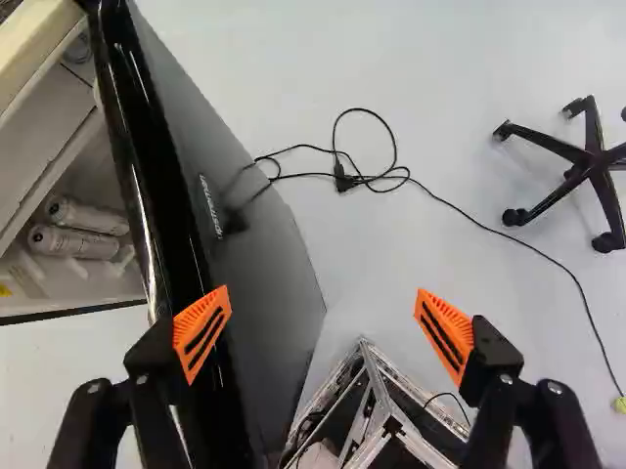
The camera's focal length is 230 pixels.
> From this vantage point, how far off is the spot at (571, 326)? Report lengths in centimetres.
roughly 87.5 centimetres
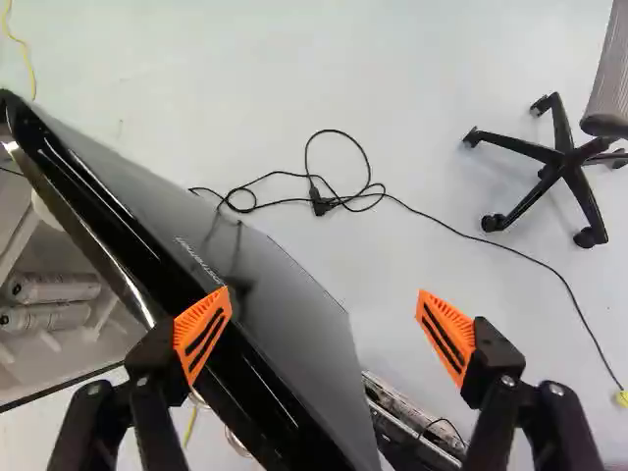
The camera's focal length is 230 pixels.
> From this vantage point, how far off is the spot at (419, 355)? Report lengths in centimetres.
roughly 89.5 centimetres
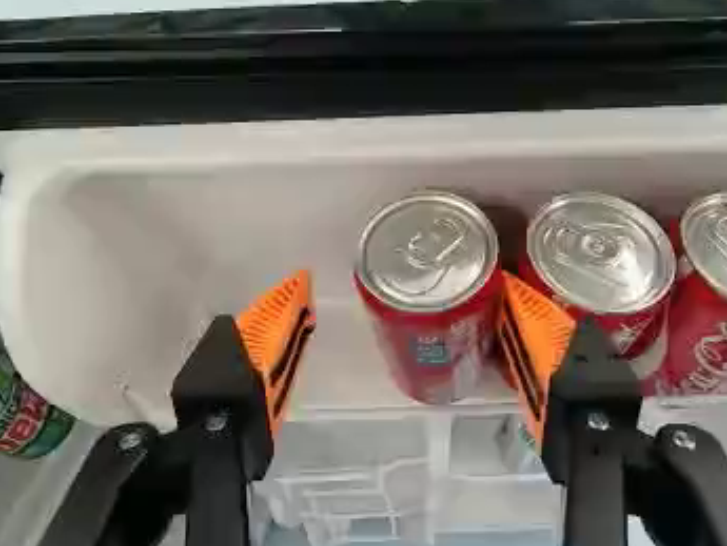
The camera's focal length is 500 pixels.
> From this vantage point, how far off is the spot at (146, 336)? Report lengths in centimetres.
roughly 23.2 centimetres
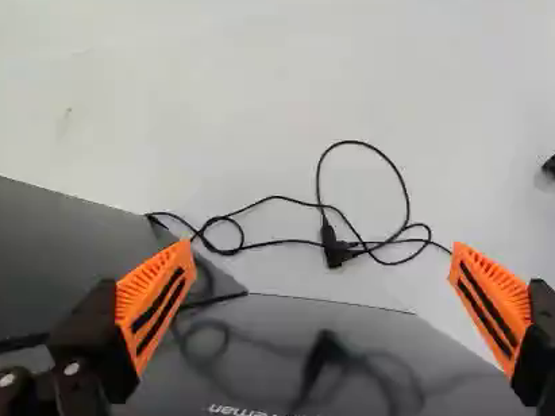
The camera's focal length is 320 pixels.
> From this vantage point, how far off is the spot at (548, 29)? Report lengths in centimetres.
roughly 92.7 centimetres
